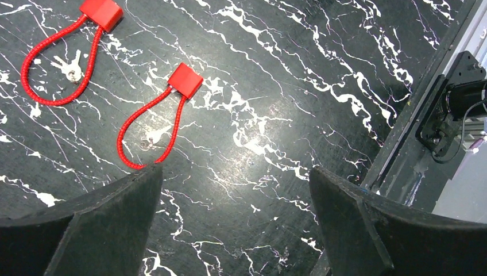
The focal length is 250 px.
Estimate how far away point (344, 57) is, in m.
0.386
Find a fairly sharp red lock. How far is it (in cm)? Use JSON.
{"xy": [105, 14], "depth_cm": 27.4}
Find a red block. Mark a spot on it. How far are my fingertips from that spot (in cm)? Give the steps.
Where the fingertips would meet: pixel (234, 170), depth ≈ 14.9 cm
Red block: pixel (185, 80), depth ≈ 29.6 cm
Forward = object depth - fingertip depth = 29.6 - 14.9 = 14.7 cm
Right of the fingertips ≈ -6.2 cm
Down from the fingertips ≈ -8.9 cm
Distance = sqrt(forward^2 + right^2 + down^2) = sqrt(14.7^2 + (-6.2)^2 + (-8.9)^2) = 18.3 cm
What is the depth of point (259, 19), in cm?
34.7
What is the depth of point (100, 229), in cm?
8.4
